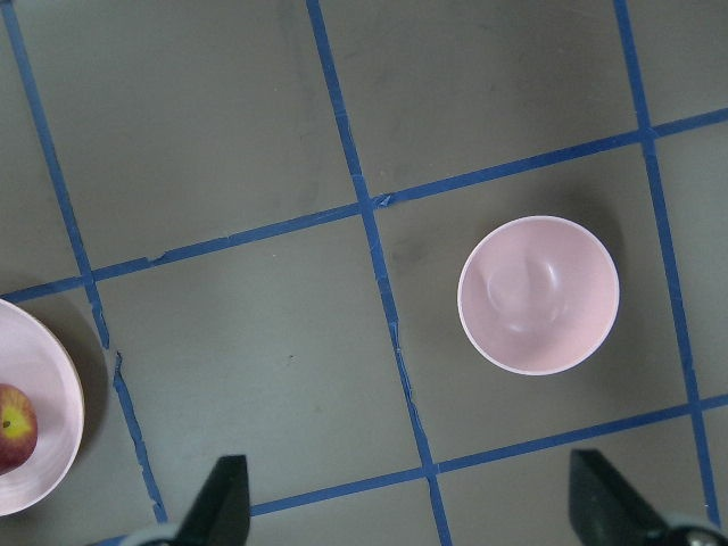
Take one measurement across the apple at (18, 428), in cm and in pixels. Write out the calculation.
Real size ≈ 6.0 cm
Edge pixels: (18, 389), (18, 465)
Apparent size = 465 - 389 = 76 px
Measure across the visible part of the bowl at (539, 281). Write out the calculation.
Real size ≈ 11.9 cm
Edge pixels: (538, 216), (538, 374)
Apparent size = 374 - 216 = 158 px
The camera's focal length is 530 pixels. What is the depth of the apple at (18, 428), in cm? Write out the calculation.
Depth = focal length * real size / apparent size = 530 * 6.0 / 76 = 41.8 cm
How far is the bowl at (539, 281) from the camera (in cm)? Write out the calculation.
Depth = focal length * real size / apparent size = 530 * 11.9 / 158 = 39.9 cm
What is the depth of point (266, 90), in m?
0.42
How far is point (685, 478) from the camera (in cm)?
46.2
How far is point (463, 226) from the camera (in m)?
0.44
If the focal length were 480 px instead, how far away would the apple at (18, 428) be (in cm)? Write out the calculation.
Depth = focal length * real size / apparent size = 480 * 6.0 / 76 = 37.9 cm
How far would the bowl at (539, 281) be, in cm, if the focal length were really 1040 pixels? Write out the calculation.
Depth = focal length * real size / apparent size = 1040 * 11.9 / 158 = 78.3 cm
